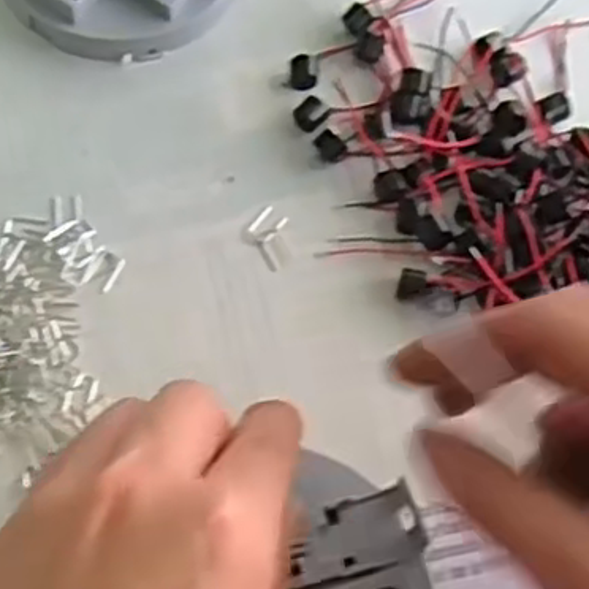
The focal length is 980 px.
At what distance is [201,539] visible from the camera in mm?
217

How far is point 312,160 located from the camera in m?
0.380

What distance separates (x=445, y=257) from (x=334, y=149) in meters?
0.061

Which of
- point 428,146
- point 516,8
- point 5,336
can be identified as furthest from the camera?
point 516,8

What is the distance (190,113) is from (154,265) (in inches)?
2.64

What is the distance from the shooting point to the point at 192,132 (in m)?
0.383

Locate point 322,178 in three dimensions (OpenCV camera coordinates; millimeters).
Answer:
(10, -44, 377)

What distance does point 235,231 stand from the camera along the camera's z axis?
0.367 metres

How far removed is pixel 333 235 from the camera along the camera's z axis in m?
0.368

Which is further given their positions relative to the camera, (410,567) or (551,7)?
(551,7)

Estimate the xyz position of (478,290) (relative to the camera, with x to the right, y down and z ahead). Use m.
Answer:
(0.065, -0.001, 0.351)

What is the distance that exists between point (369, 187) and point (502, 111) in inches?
2.42

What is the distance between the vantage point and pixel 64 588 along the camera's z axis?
0.214 m

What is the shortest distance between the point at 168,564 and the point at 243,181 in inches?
7.56

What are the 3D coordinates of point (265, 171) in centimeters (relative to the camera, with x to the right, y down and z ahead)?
(-1.1, -4.7, 37.7)

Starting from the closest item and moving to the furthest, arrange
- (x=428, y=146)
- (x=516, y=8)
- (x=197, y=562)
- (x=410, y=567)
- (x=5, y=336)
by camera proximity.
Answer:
1. (x=197, y=562)
2. (x=410, y=567)
3. (x=5, y=336)
4. (x=428, y=146)
5. (x=516, y=8)

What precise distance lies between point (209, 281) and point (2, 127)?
10.5cm

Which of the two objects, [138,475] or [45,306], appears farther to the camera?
[45,306]

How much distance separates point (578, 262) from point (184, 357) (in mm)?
144

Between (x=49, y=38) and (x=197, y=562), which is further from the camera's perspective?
(x=49, y=38)

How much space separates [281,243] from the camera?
0.366m

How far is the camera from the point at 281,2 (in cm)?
41.1

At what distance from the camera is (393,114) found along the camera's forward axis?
1.264 feet
